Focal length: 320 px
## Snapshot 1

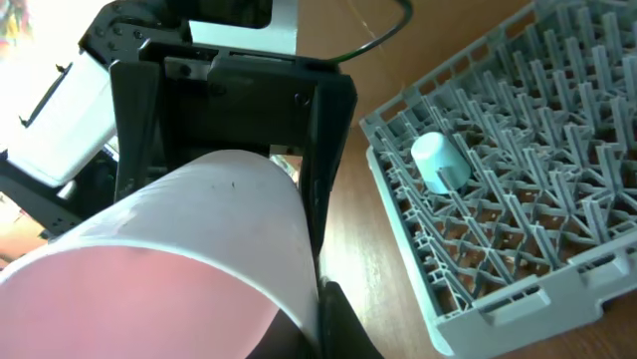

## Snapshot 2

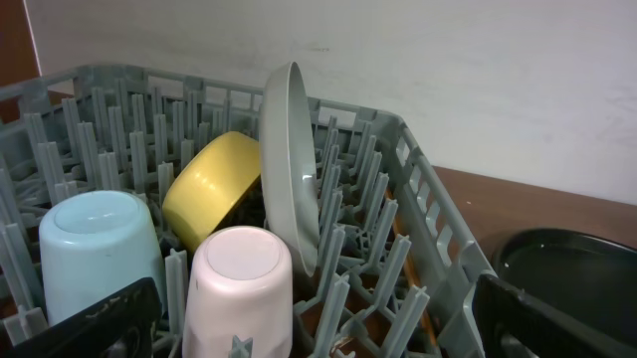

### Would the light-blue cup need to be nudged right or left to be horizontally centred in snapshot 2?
right

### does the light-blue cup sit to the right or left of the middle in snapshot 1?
right

